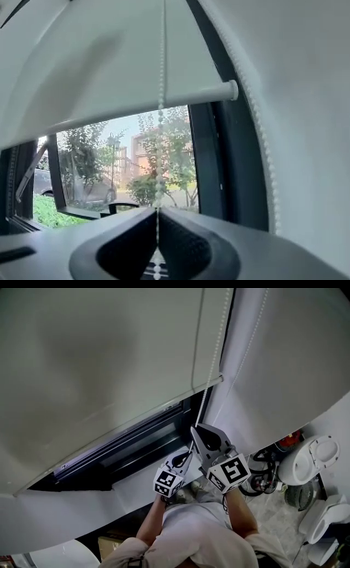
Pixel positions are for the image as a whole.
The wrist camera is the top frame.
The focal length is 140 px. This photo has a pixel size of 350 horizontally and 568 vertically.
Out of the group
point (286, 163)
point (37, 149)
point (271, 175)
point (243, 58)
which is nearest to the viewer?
point (286, 163)

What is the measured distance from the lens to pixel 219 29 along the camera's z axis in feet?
0.702

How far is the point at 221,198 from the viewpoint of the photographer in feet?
0.623

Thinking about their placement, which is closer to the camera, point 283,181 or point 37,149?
point 283,181

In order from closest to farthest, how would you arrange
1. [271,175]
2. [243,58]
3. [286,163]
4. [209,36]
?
1. [286,163]
2. [271,175]
3. [243,58]
4. [209,36]

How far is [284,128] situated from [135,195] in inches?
18.33

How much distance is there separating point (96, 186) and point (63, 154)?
0.777 ft

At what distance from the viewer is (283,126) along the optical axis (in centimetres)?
11.4

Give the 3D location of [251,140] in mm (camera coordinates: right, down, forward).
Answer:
(98, 1, 169)

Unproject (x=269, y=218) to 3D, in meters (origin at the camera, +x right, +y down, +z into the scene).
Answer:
(0.114, 0.092, 0.138)

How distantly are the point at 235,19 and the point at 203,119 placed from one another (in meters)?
0.158

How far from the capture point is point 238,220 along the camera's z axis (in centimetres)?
15.8

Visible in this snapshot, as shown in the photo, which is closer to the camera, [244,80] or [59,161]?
[244,80]

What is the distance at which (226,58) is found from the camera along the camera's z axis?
0.210m

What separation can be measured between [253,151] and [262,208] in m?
0.070

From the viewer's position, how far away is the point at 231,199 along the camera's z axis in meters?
0.183

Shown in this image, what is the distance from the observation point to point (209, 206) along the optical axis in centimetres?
18.9

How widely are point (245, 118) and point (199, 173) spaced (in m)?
0.102

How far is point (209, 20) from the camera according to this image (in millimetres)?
244

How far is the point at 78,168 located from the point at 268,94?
651mm

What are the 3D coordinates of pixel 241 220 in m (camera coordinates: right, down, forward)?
(0.083, 0.098, 0.149)

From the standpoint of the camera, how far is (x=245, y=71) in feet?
0.555

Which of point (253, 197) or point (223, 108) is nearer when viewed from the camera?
point (253, 197)
